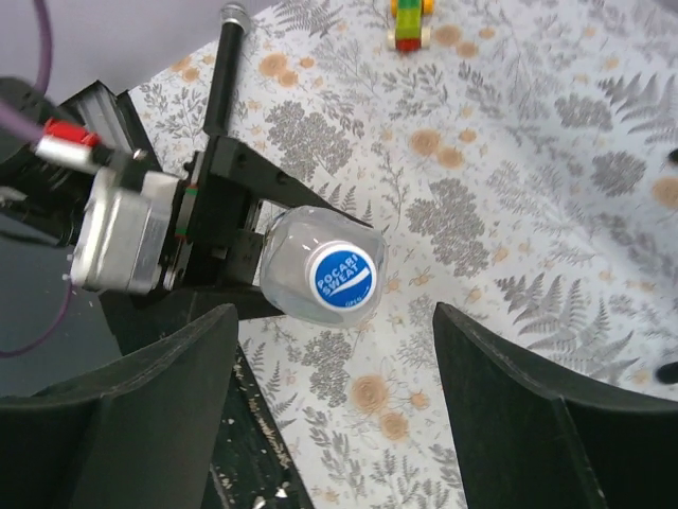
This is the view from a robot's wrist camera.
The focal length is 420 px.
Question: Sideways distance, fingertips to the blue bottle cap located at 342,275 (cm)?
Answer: 0.3 to the right

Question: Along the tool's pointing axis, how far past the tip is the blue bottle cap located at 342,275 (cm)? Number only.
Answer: 2.9

